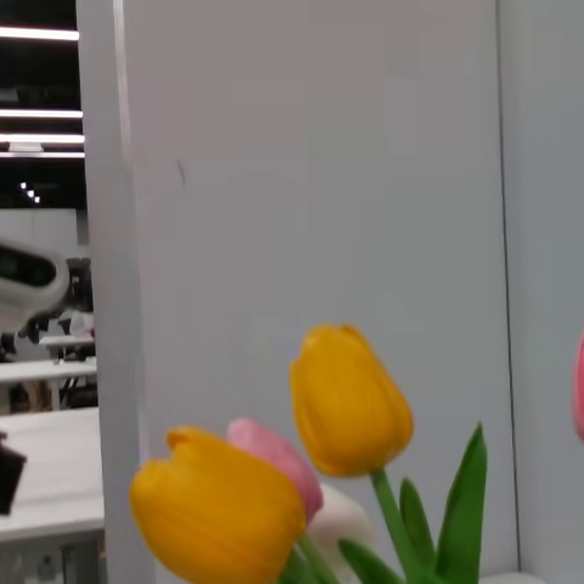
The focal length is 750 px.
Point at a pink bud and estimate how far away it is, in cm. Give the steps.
Pixel: (252, 437)
Edge pixels: (238, 420), (320, 506)
Size in the image = √((320 - 238)² + (506 - 420)²) = 119 px
Actual size ≈ 4.1 cm
Distance from the camera = focal length · actual size / size in the image = 750 · 4.1 / 119 = 25.8 cm
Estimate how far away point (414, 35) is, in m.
0.77
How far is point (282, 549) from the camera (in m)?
0.19
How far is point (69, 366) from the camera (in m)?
3.71
